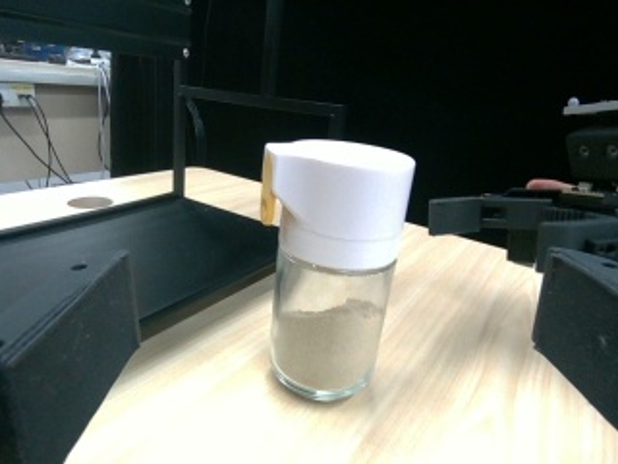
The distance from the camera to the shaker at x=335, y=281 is 0.20 m.
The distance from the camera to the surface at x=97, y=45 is 0.37 m.
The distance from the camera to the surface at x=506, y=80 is 1.00 m.
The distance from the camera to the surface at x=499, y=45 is 1.00 m.
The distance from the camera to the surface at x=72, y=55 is 1.83 m.
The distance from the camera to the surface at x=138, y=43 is 0.39 m.
